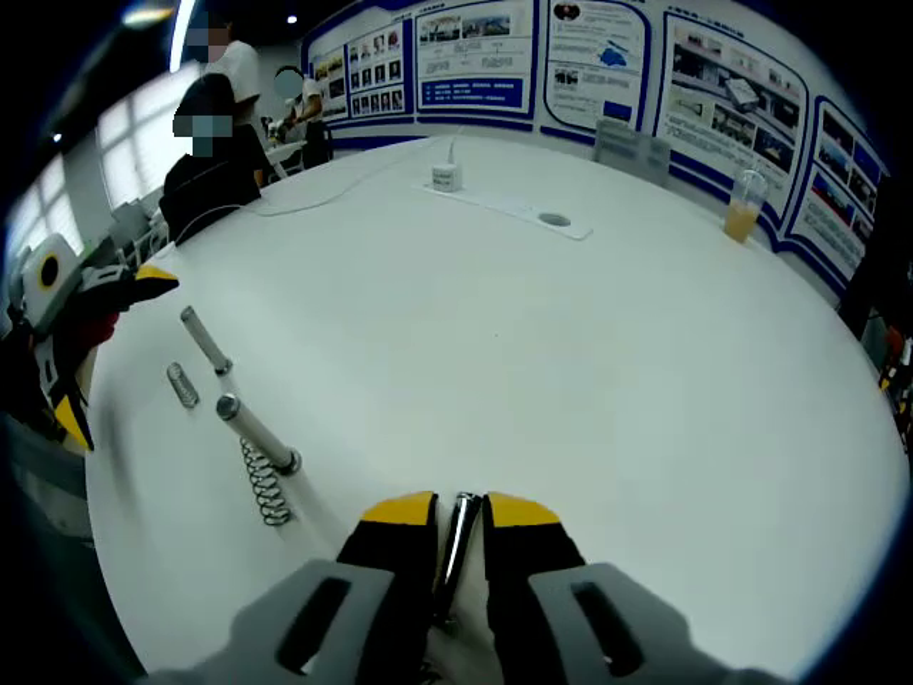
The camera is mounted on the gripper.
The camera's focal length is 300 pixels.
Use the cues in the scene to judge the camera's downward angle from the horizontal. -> About 46°
